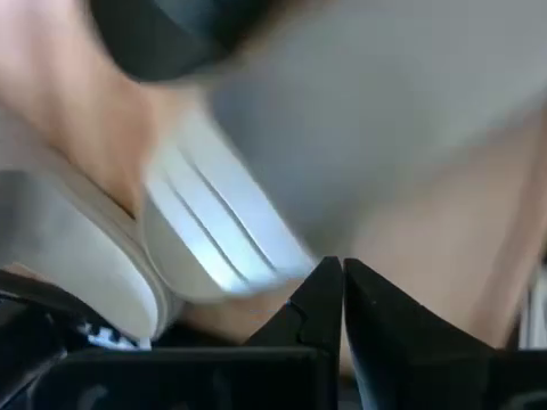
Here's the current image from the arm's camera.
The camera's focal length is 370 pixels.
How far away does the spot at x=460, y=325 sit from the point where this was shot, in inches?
About 9 in.
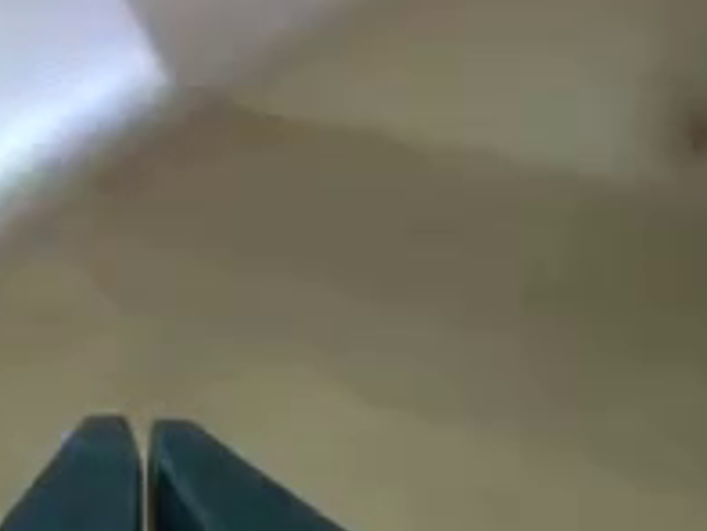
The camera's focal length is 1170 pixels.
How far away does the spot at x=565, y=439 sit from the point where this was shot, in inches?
About 8 in.
